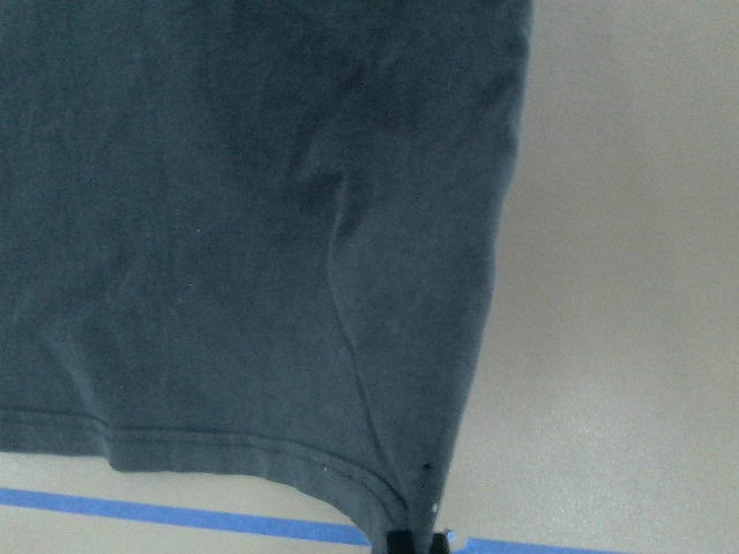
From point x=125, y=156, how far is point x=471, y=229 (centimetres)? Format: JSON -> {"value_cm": 15.2}
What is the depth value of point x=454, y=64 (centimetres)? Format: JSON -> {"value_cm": 20.3}
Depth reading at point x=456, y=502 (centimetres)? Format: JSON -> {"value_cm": 23.8}
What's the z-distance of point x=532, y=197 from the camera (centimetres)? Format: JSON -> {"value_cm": 20.9}
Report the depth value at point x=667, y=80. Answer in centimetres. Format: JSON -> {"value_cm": 19.3}
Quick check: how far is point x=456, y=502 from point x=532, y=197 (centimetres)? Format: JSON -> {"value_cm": 13.7}
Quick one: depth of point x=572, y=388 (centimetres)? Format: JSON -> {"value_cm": 22.0}
